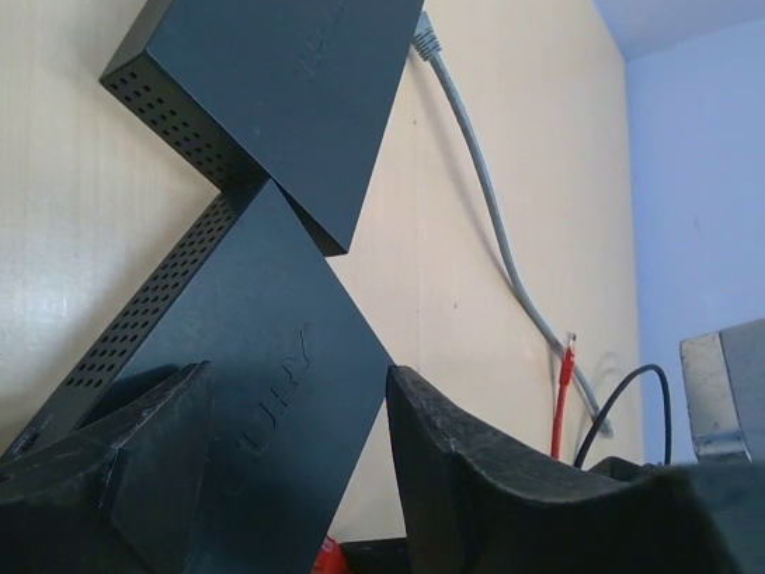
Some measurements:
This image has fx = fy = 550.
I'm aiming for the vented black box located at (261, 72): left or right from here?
left
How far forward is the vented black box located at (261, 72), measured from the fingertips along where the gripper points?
about 9.0 centimeters
